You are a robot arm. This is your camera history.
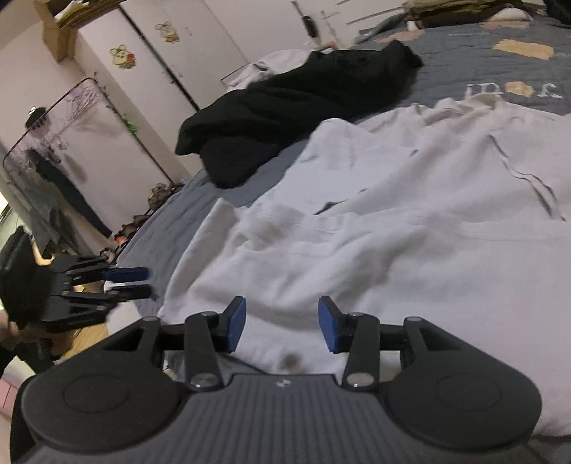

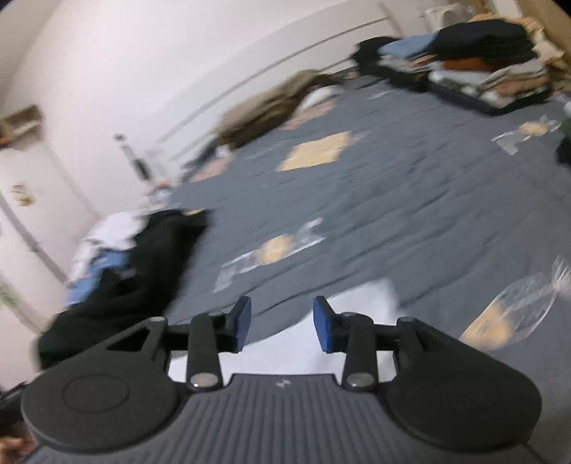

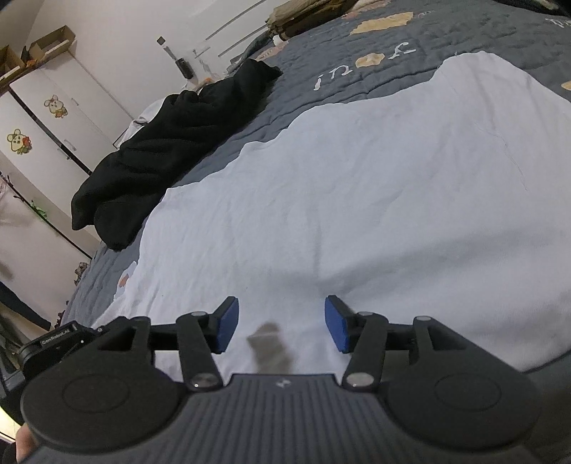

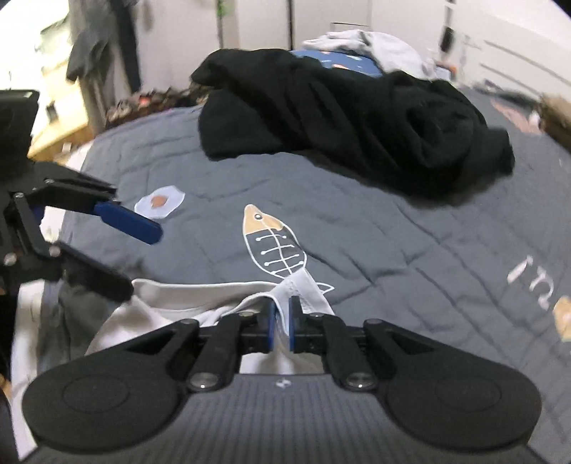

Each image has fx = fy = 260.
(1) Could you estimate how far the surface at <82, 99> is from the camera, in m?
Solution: The camera is 1.462 metres from the surface at <82, 99>.
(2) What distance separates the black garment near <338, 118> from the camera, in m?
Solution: 0.306 metres, roughly.
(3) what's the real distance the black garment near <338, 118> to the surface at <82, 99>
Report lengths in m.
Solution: Looks like 2.276 metres.
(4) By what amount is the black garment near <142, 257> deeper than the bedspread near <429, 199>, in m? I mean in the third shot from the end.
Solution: Around 0.185 metres, I think.
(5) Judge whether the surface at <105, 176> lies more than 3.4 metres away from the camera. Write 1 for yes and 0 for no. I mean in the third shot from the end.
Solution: 0
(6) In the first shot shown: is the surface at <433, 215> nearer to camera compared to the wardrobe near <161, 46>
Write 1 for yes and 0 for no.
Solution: 1
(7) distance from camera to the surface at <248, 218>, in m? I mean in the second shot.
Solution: About 0.552 metres.
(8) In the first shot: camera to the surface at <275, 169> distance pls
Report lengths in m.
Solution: Estimated at 0.455 metres.
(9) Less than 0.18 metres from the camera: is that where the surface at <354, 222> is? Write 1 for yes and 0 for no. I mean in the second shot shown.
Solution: 0
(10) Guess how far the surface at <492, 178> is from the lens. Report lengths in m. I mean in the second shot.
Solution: 0.265 metres.
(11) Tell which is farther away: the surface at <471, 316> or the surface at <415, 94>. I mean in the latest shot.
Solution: Looks like the surface at <415, 94>.
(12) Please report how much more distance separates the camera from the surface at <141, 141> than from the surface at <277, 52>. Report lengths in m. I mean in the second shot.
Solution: I'd say 0.414 metres.
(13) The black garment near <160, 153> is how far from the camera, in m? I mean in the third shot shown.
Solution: That's 0.443 metres.
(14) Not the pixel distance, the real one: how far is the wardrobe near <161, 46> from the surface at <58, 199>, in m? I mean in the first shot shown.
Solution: Somewhere around 1.436 metres.
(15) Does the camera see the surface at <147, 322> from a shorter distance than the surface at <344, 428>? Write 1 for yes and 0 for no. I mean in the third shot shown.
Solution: 0
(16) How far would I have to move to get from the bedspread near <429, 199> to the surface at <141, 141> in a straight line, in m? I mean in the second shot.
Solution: I get 1.987 metres.
